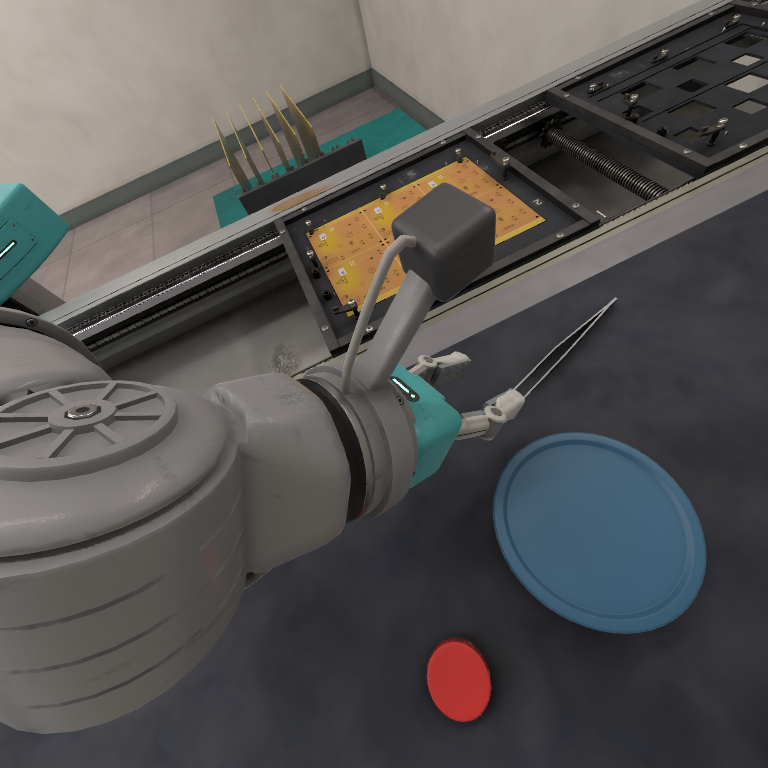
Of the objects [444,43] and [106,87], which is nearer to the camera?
[444,43]

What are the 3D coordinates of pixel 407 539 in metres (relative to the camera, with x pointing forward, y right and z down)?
(0.240, 0.016, 0.108)

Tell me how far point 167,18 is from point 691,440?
114.02 inches

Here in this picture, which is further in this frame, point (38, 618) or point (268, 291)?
point (268, 291)

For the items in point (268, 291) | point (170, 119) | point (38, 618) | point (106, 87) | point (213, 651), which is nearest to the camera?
point (38, 618)

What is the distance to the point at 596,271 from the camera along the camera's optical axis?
315 mm

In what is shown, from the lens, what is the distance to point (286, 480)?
0.107 meters

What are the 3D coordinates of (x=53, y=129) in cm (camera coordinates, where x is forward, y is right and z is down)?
(199.1, -190.0, -146.3)

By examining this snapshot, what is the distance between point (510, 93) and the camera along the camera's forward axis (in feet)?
1.651

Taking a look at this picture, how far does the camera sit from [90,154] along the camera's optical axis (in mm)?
2131

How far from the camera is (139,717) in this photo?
0.224 metres

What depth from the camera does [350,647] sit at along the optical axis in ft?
0.713

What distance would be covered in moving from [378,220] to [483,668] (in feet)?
1.442

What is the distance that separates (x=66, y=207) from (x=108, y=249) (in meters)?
0.547

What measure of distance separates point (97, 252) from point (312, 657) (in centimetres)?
275.7

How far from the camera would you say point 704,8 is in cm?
50.0

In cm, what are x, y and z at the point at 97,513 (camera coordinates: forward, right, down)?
(6.6, -5.5, 2.5)

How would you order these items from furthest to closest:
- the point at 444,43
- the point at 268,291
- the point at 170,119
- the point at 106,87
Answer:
the point at 170,119, the point at 106,87, the point at 444,43, the point at 268,291

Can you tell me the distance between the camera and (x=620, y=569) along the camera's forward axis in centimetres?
16.4

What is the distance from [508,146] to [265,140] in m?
2.498

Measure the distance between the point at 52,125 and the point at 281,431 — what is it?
9.951 feet

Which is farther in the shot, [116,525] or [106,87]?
[106,87]

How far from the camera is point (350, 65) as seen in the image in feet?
7.518
